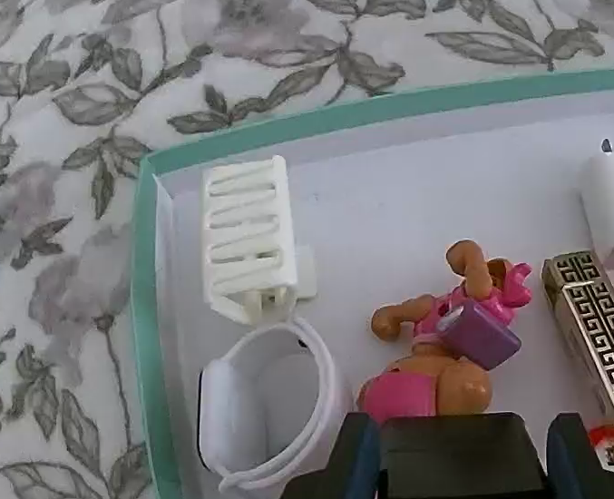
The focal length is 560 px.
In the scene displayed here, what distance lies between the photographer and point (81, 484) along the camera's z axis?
204mm

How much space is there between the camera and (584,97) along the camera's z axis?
0.760 ft

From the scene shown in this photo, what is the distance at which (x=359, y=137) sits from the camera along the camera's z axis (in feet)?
0.79

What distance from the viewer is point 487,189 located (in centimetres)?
23.0

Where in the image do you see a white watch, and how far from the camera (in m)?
(270,404), 0.204 m

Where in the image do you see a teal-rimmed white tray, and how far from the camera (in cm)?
(148, 299), 21.0 cm

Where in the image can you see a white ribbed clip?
[248,236]

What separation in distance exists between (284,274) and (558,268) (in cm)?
10.1

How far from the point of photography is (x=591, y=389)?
0.17m

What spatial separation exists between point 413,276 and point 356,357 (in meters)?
0.04

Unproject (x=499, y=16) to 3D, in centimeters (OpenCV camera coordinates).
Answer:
(10.1, -13.4, 28.3)

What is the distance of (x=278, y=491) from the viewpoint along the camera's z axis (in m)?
0.16

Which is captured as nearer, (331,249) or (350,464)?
(350,464)

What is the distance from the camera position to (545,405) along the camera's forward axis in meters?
0.18

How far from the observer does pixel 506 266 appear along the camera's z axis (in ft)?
0.62

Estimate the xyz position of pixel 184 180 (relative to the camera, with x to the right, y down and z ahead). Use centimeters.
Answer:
(-5.5, -3.1, 24.4)

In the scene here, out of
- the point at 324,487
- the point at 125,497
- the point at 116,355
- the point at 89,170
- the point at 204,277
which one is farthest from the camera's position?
the point at 89,170

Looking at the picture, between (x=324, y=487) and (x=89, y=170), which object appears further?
(x=89, y=170)

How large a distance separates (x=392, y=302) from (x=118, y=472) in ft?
0.43

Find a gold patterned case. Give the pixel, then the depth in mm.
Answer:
(610, 354), 164 mm

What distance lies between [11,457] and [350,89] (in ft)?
0.78
